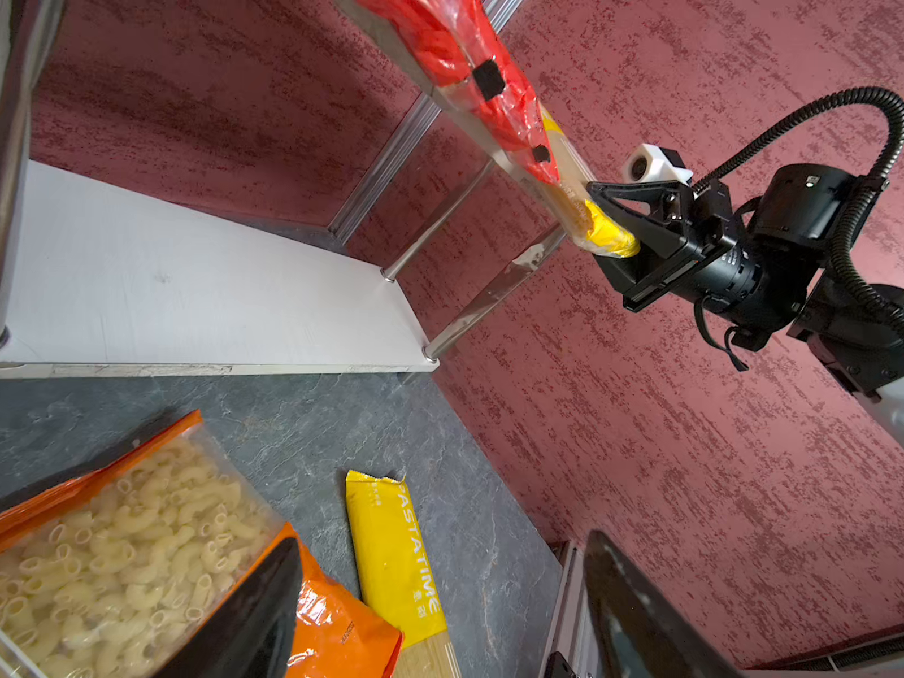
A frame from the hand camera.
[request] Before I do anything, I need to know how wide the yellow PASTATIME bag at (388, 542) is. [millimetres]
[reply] 71
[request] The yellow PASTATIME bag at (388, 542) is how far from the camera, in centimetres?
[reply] 39.6
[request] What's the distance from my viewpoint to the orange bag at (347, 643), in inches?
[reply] 11.7
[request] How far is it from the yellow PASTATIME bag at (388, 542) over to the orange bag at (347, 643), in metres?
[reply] 0.104
